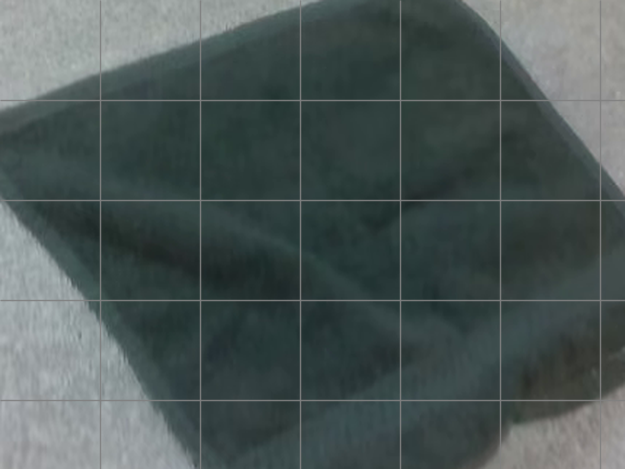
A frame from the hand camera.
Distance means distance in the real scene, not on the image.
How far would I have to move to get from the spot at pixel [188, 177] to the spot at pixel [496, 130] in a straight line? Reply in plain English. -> I'd say 0.164 m.
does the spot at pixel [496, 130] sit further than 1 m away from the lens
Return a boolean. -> false
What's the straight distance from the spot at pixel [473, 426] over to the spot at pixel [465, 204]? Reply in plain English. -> approx 0.110 m
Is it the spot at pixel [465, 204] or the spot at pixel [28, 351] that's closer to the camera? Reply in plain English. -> Going with the spot at pixel [28, 351].
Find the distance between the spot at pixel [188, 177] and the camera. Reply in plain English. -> The spot at pixel [188, 177] sits about 0.413 m away.
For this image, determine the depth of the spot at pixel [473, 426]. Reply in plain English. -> The depth is 0.400 m.
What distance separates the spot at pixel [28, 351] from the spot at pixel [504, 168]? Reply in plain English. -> roughly 0.246 m
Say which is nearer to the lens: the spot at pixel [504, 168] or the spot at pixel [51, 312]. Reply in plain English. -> The spot at pixel [51, 312], by the look of it.
